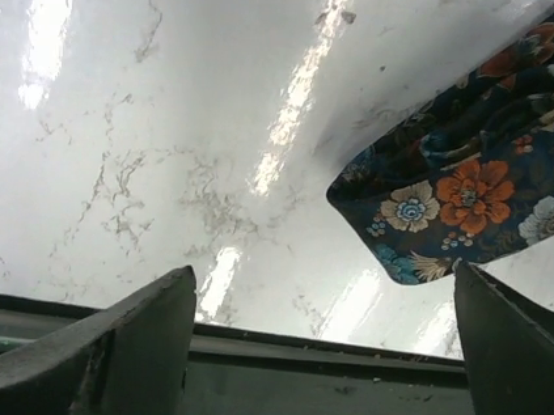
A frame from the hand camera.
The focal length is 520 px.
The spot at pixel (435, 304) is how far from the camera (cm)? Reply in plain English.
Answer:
Looking through the camera, the spot at pixel (435, 304) is about 31.7 cm away.
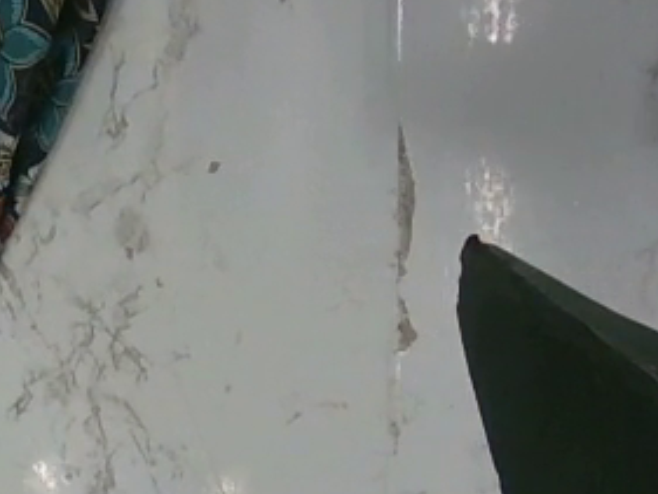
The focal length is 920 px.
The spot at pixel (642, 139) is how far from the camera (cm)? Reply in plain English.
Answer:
Looking through the camera, the spot at pixel (642, 139) is about 18.5 cm away.
